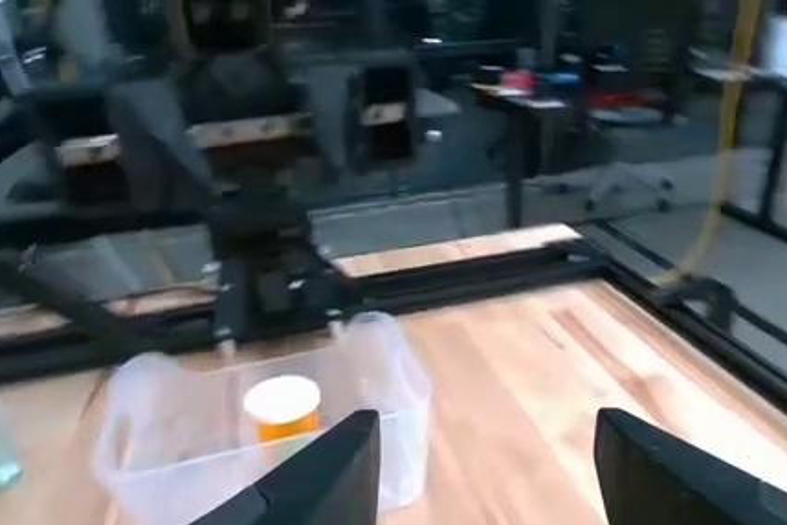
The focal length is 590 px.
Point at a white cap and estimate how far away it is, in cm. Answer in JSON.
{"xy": [283, 397], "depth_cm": 38.3}
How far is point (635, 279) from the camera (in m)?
0.630
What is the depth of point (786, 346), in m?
2.121
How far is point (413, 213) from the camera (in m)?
3.484
